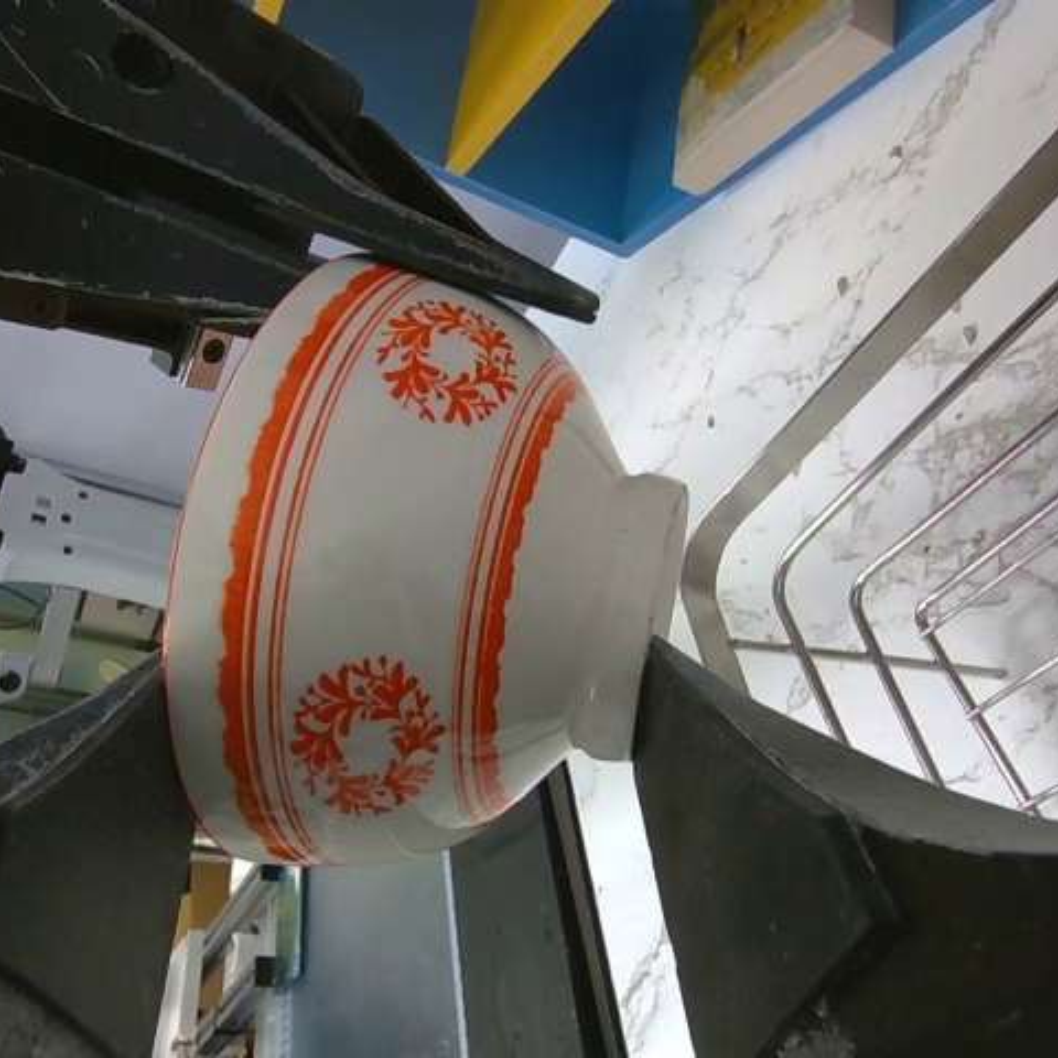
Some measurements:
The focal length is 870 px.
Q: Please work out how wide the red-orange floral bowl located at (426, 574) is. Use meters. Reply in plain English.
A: Close to 0.068 m.
